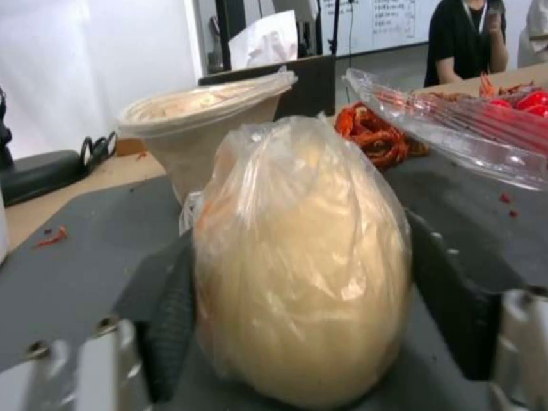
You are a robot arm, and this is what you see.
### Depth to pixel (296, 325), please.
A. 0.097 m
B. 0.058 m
A

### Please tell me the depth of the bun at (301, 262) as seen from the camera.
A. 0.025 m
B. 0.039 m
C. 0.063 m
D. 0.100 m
D

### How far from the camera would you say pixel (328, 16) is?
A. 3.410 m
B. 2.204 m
B

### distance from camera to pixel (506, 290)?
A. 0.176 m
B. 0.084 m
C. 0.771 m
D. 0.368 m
B

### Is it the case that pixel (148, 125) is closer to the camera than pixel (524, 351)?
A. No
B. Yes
A

